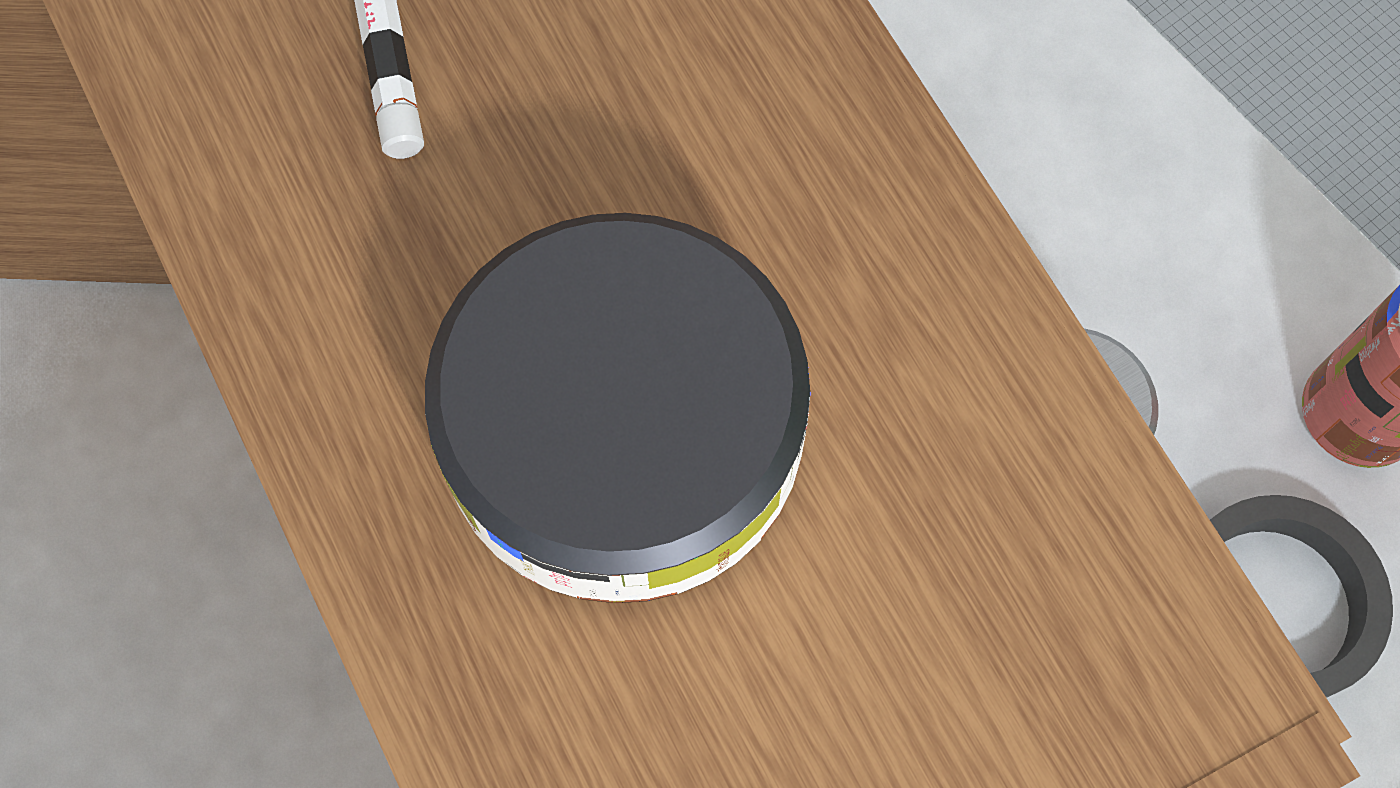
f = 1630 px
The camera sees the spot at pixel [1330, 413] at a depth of 80.1 cm.
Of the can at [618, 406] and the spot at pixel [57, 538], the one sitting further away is the spot at pixel [57, 538].
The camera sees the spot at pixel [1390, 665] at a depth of 79.3 cm.
